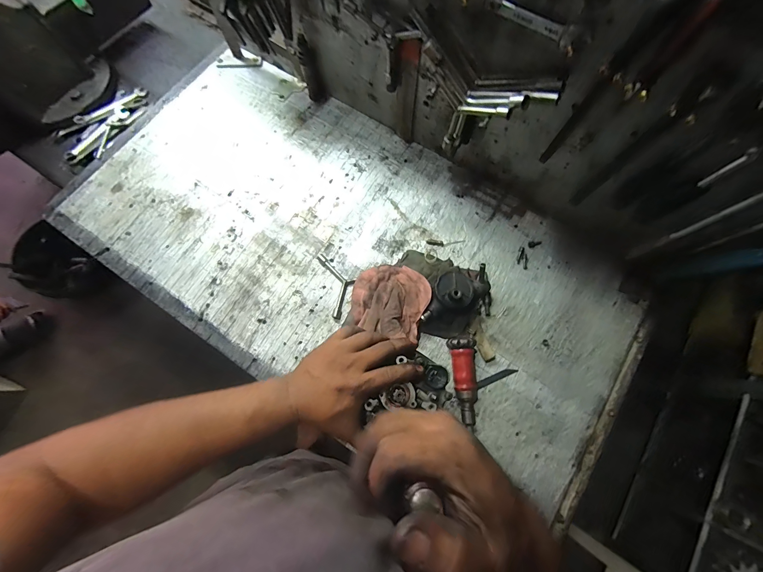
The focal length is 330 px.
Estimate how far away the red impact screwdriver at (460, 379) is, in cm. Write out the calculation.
Edge pixels: (458, 337), (473, 431)
True size across the view: about 16.4 cm
Size in pixels = sqrt((473 - 458)^2 + (431 - 337)^2) = 95 px
Distance from the camera = focal length * true size / size in pixels = 330 * 16.4 / 95 = 57.0 cm
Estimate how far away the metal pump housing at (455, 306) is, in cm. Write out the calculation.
Edge pixels: (455, 266), (455, 338)
True size across the view: about 13.0 cm
Size in pixels = 338 - 266 = 72 px
Distance from the camera = focal length * true size / size in pixels = 330 * 13.0 / 72 = 59.6 cm
